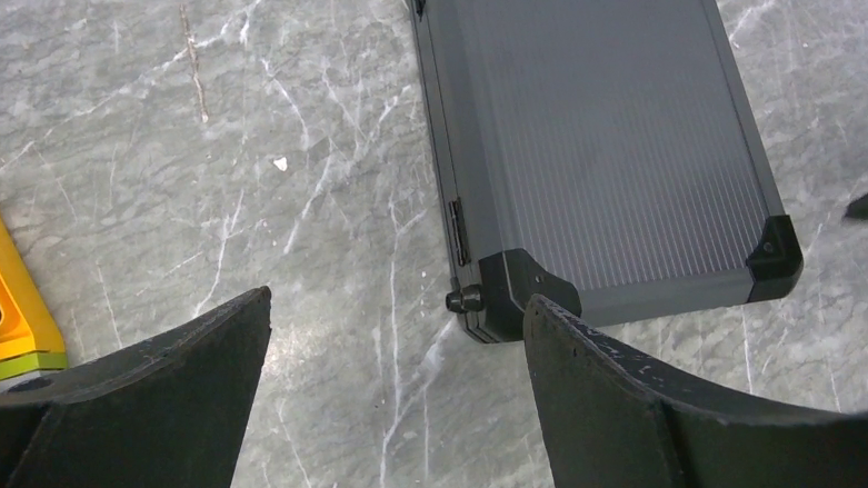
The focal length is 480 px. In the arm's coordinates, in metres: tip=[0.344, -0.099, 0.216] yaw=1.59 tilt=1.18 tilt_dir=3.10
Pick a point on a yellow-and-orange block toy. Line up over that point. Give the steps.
Yellow-and-orange block toy: pixel (2, 334)
Spot straight below the gripper: (366, 349)
Error right in the picture ≈ -0.219 m
Error up in the picture ≈ 0.002 m
Picture right, in the arm's axes = (cos(yaw), sin(yaw)) = (cos(1.59), sin(1.59)) = (-0.019, 1.000)
Picture up, in the arm's axes = (-sin(yaw), cos(yaw)) = (-1.000, -0.019)
Move = error right · picture right + error up · picture up = -0.219 · (-0.019, 1.000) + 0.002 · (-1.000, -0.019) = (0.002, -0.219) m
New position = tip + move = (0.344, -0.099) + (0.002, -0.219) = (0.346, -0.318) m
Length of the move = √(0.002² + (-0.219)²) = 0.219 m
Lined up already (within 0.02 m)? 0.219 ≥ 0.02, so no
